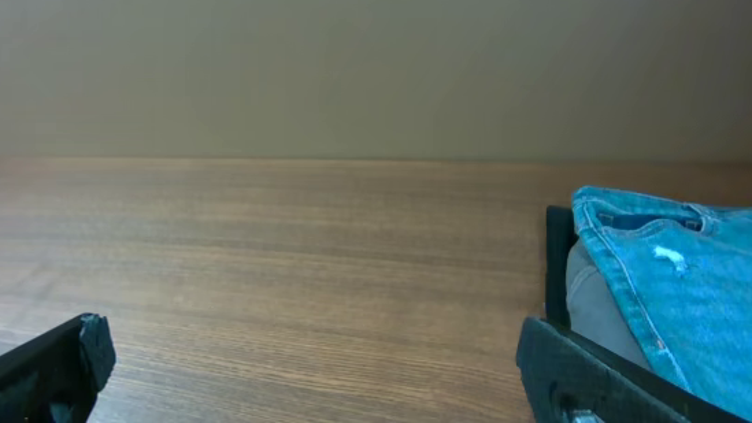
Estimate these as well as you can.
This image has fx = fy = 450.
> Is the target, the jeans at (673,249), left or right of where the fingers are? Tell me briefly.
My answer: right.
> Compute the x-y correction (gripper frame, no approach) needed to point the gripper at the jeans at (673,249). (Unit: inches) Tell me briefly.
Go 10.6 inches to the right and 4.6 inches down.
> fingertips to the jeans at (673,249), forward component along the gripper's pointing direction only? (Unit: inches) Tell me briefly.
It's 8.2 inches.
